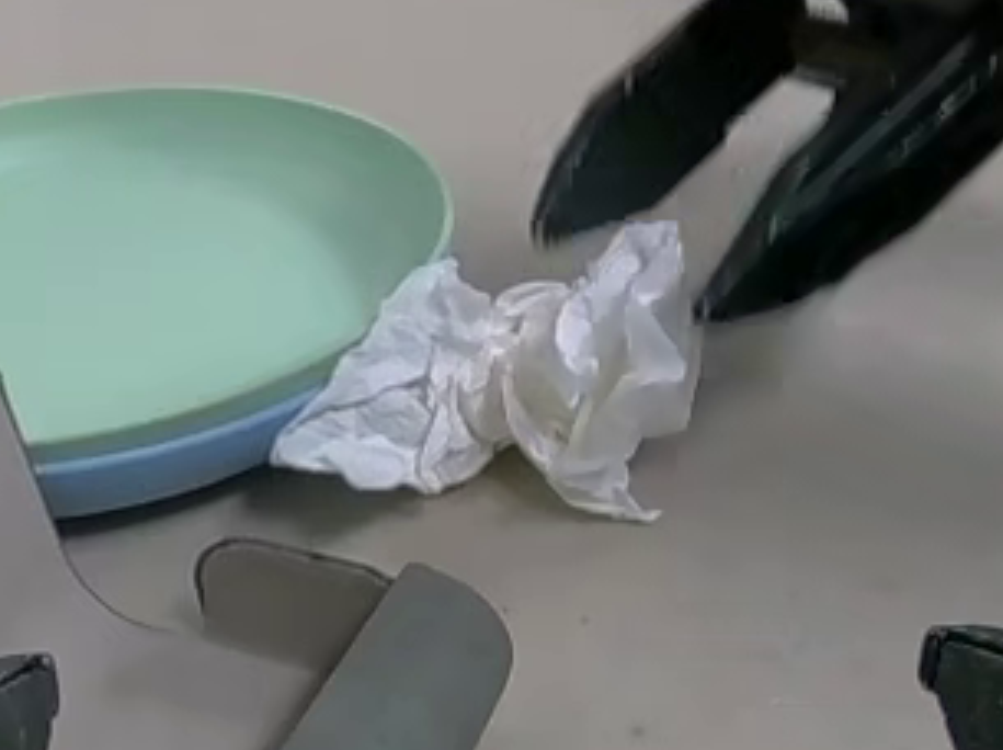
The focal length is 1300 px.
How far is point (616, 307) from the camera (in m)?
0.256
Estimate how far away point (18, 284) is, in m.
0.345
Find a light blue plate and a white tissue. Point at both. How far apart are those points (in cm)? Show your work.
Light blue plate: pixel (123, 478), depth ≈ 25.0 cm
White tissue: pixel (570, 373), depth ≈ 25.2 cm
Difference in the image plane ≈ 8.9 cm
Depth difference = 25.2 − 25.0 = 0.2 cm
Straight-line distance = √(difference in the image plane² + depth difference²) = √(8.9² + 0.2²) = 8.9 cm
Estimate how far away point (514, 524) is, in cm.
25.9
